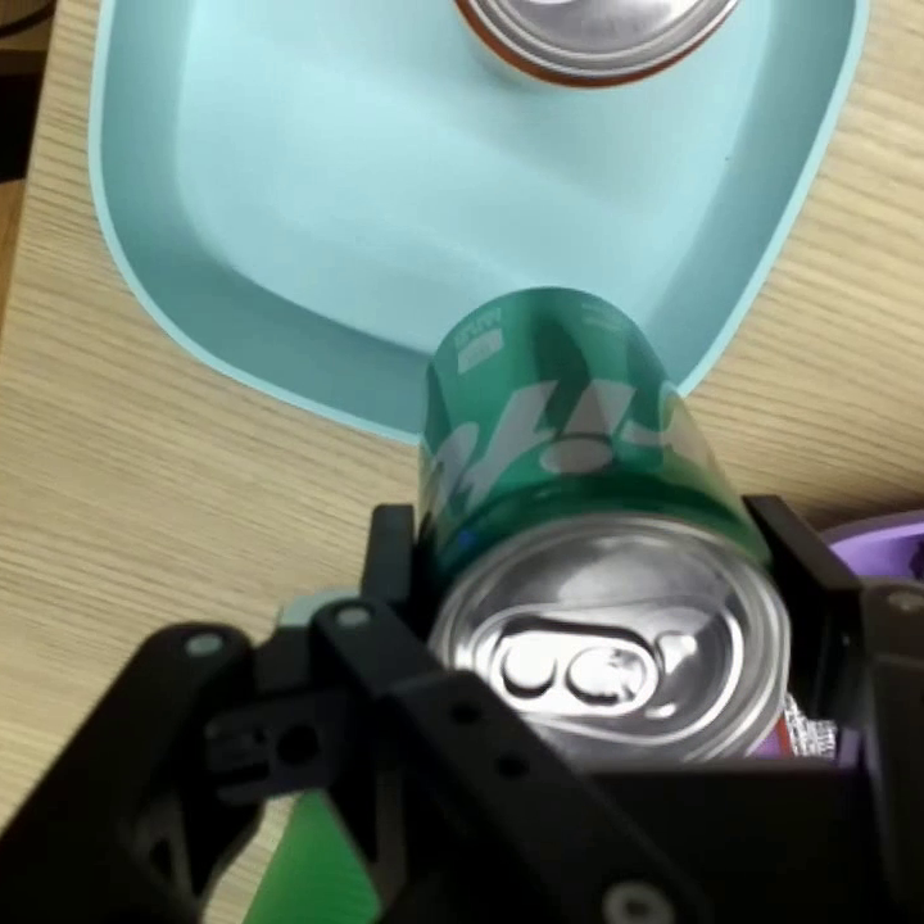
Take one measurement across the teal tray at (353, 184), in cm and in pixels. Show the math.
Actual size ≈ 18.6 cm
Opposite edges: (100, 220), (792, 220)
Size in pixels = 792 - 100 = 692 px
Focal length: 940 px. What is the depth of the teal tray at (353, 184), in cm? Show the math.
Depth = focal length · actual size / size in pixels = 940 · 18.6 / 692 = 25.3 cm
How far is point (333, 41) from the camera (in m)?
0.264
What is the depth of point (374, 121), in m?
0.271
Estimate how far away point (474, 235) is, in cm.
28.1
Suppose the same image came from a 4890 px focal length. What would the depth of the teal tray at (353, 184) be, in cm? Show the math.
Depth = focal length · actual size / size in pixels = 4890 · 18.6 / 692 = 131.4 cm
